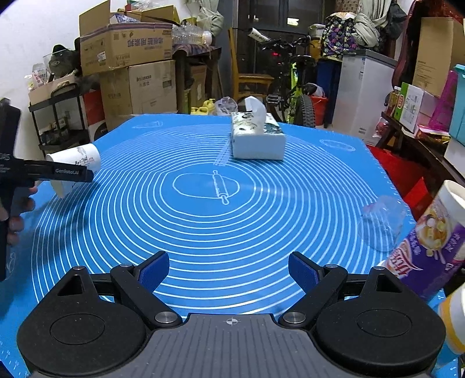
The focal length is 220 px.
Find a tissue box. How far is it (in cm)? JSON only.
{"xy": [250, 143], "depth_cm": 35.9}
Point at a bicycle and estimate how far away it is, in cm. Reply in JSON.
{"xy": [299, 66], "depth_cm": 88.9}
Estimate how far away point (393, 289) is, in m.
0.067
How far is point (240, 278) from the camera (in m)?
0.199
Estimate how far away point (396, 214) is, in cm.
20.8
